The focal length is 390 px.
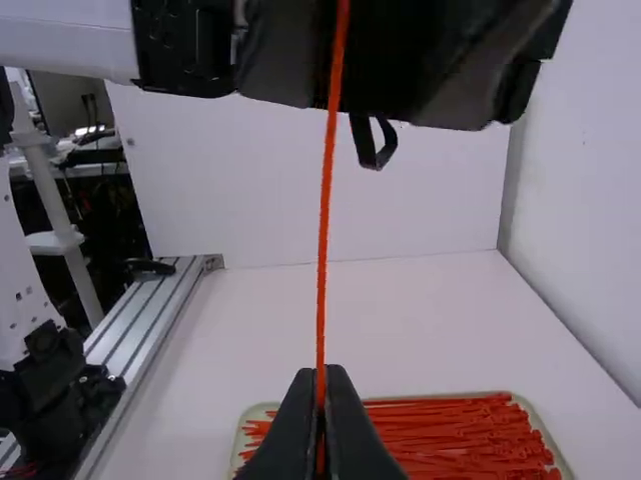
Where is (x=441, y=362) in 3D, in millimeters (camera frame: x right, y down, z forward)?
(178, 176, 584)

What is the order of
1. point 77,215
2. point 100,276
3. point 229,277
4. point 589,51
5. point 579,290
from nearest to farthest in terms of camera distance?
point 589,51 → point 579,290 → point 229,277 → point 77,215 → point 100,276

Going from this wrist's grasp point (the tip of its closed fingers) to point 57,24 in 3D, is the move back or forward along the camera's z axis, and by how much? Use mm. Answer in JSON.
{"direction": "forward", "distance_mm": 108}

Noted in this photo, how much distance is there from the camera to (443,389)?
0.538 meters

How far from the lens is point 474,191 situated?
0.832 meters

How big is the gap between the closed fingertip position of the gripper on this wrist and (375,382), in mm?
497

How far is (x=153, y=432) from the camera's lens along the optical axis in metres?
0.508

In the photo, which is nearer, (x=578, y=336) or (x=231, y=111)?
(x=578, y=336)

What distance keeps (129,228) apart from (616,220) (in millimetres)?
1911

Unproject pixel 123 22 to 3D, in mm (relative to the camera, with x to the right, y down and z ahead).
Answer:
(-96, -108, 189)

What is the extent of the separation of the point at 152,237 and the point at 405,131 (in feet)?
1.939

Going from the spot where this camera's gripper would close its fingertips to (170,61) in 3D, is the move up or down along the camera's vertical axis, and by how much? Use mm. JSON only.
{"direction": "up", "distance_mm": 123}

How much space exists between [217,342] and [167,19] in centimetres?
56.6

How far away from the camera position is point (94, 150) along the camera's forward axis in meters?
1.653

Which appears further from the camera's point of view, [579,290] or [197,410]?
[579,290]

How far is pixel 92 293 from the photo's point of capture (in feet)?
4.018

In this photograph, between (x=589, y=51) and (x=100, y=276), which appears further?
(x=100, y=276)

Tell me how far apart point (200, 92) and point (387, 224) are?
69.4 centimetres

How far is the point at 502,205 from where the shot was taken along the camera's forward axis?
848mm

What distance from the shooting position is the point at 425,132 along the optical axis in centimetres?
77.4

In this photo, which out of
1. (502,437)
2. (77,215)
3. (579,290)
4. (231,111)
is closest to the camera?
(502,437)

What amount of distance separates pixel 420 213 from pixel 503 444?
0.503 metres

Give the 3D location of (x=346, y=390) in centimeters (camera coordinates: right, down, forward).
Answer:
(0.5, 2.9, 7.8)

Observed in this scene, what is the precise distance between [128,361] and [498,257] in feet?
2.440

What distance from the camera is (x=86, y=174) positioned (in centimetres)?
166.1

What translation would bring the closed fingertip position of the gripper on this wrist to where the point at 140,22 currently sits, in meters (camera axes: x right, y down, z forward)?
(-0.087, -0.141, 0.090)

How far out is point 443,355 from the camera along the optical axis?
59.7 centimetres
